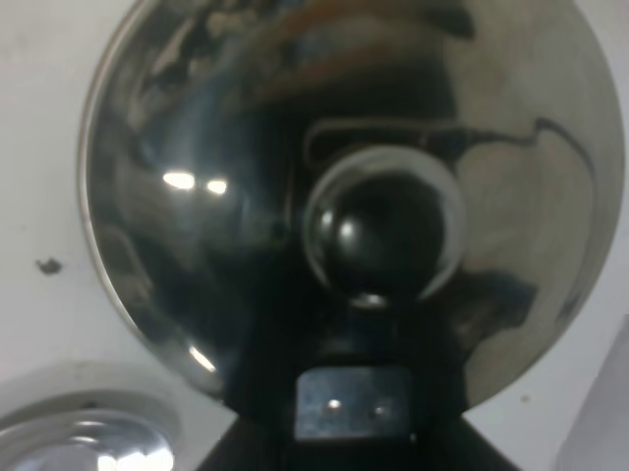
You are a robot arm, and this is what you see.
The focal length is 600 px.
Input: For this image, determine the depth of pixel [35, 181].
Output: 17.5cm.
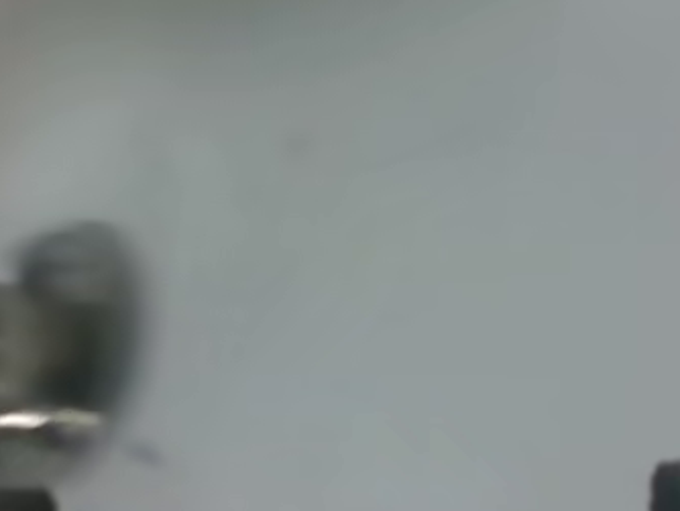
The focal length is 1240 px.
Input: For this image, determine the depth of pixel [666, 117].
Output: 30.4cm.
